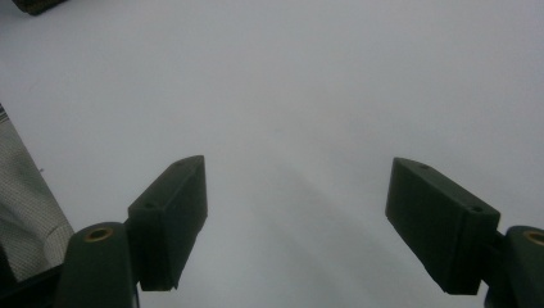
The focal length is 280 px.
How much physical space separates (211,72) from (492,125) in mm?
230

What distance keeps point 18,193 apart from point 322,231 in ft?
0.881

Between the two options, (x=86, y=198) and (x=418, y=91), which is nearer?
(x=86, y=198)

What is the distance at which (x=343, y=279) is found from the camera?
6.41 inches

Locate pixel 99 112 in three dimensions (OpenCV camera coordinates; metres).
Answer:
(-0.150, -0.036, 0.242)

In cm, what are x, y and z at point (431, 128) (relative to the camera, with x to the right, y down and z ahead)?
(12.0, -1.9, 20.8)

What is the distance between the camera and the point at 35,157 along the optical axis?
8.86 inches

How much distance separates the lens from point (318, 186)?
192mm

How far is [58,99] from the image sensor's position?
25.5 cm

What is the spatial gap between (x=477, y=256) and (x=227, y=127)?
7.17 inches

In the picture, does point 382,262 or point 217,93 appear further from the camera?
point 217,93

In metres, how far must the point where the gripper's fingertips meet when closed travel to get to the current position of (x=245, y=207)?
0.086

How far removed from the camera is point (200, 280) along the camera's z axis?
168 millimetres

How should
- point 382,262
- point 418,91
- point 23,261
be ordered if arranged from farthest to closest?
point 23,261 → point 418,91 → point 382,262

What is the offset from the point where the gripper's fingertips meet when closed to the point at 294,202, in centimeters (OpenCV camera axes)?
(0.7, 2.6, 7.6)

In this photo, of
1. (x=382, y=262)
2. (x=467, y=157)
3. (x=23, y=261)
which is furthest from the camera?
(x=23, y=261)

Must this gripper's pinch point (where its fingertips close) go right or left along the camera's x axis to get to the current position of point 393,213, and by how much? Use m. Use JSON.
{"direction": "right", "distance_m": 0.033}

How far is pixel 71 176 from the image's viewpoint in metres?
0.213

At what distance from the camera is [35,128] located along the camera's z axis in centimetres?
23.9

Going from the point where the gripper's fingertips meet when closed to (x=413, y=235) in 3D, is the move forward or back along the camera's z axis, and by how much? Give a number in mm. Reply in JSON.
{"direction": "back", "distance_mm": 27}

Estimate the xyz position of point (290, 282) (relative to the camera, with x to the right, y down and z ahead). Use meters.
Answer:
(0.011, 0.076, 0.164)

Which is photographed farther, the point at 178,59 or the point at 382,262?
the point at 178,59

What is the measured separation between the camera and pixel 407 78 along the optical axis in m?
0.233

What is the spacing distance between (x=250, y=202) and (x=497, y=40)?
0.853 feet

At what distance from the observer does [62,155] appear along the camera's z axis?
0.223 m

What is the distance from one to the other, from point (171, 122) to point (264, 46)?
113mm
